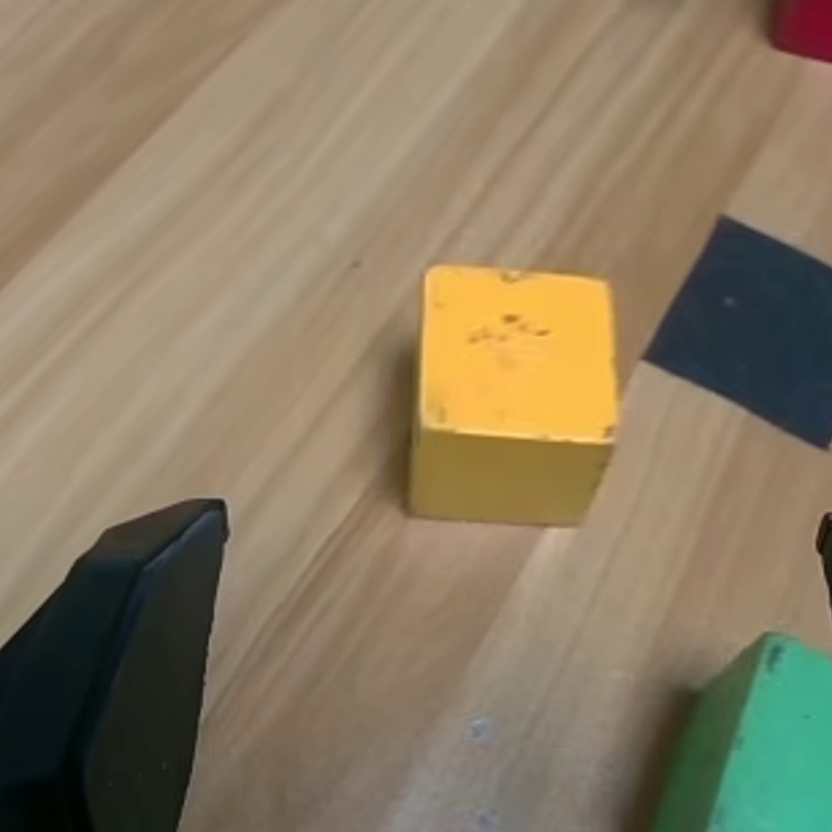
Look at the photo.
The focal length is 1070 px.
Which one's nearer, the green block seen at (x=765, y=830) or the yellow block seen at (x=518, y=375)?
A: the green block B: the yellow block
A: the green block
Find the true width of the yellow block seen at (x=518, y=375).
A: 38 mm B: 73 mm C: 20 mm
A: 38 mm
